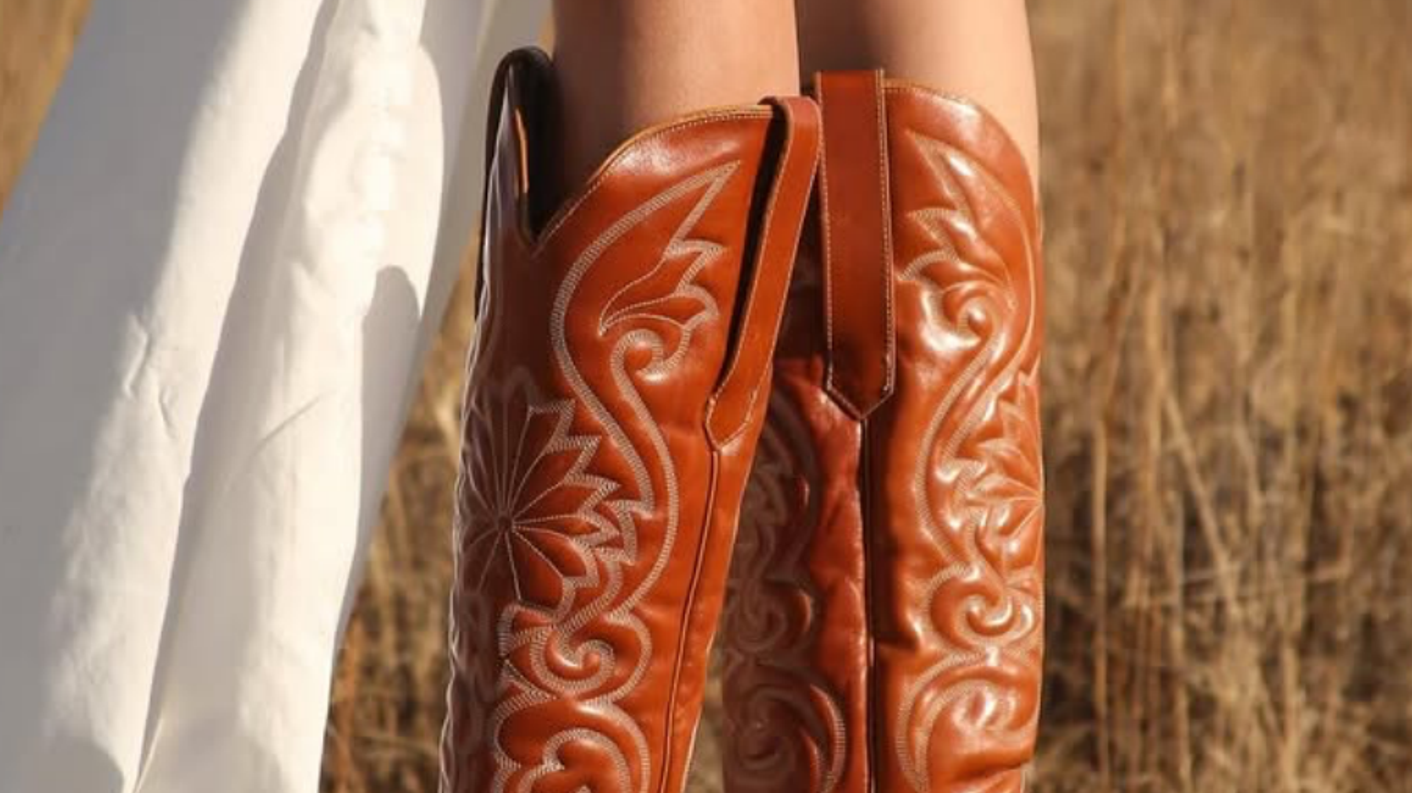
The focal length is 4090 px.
1. Need depth of the cowgirl boot near [583, 641] from the camera.
The depth is 5 feet.
2. Determine whether the boot pull strap near [858, 238] is narrower than 0.2 feet.
Yes
